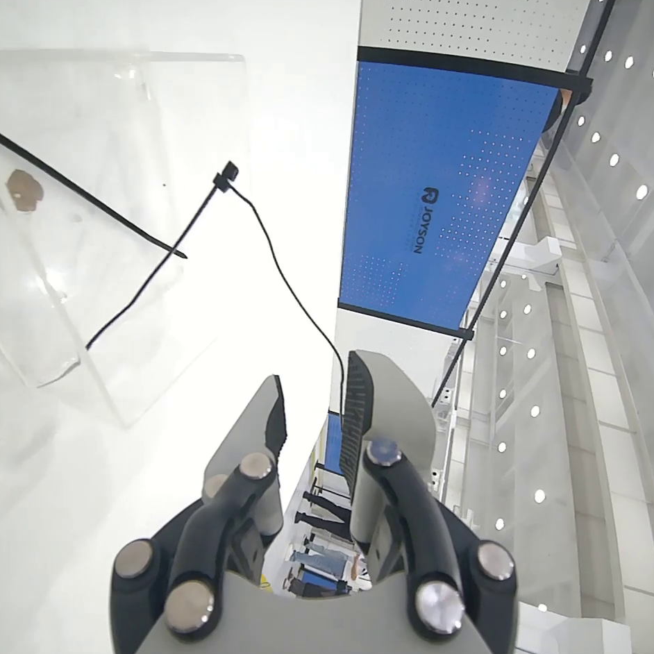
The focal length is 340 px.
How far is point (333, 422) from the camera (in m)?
4.055
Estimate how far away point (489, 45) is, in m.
1.237
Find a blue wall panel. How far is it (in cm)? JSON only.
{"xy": [444, 198], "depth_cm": 178.5}
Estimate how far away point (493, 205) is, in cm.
170.2
